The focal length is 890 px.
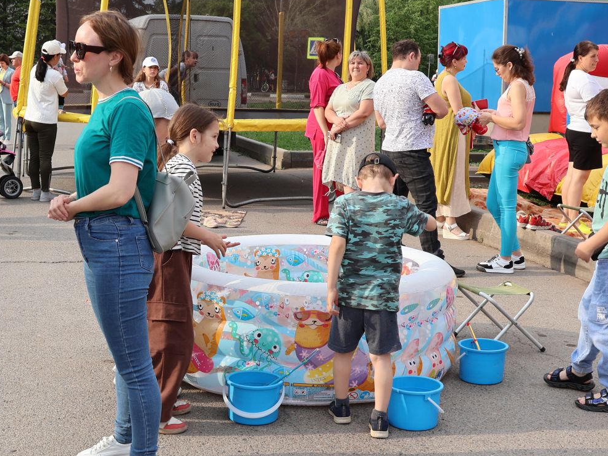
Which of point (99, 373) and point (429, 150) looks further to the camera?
point (429, 150)

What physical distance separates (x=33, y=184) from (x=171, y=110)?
320 inches

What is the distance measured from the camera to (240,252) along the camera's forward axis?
620 cm

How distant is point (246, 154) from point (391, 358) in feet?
51.8

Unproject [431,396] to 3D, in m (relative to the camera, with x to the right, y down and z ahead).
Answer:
(0.67, 0.89, 4.73)

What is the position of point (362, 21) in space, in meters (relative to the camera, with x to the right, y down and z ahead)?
(3.12, -11.12, 48.62)

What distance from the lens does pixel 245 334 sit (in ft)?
16.1

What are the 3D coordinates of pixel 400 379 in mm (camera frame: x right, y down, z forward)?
(514, 816, 4809)

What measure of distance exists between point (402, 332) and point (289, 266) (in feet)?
4.77

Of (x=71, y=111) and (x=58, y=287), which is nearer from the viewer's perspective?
(x=58, y=287)

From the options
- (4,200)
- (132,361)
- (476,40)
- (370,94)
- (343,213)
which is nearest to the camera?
(132,361)

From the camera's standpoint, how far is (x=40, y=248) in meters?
8.82

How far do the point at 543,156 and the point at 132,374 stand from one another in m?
9.79

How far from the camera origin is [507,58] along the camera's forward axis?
8177 millimetres

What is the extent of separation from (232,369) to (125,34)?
7.15ft

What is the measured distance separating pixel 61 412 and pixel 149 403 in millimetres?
1241

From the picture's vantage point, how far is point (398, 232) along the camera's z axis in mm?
4558

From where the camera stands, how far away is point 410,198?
329 inches

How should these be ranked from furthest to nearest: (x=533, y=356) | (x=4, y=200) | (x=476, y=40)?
(x=476, y=40) → (x=4, y=200) → (x=533, y=356)

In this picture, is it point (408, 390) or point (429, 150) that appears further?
point (429, 150)

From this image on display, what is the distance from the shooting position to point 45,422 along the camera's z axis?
14.7 ft

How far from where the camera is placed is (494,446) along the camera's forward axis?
4508mm

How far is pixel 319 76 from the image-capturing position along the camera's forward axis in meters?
9.77
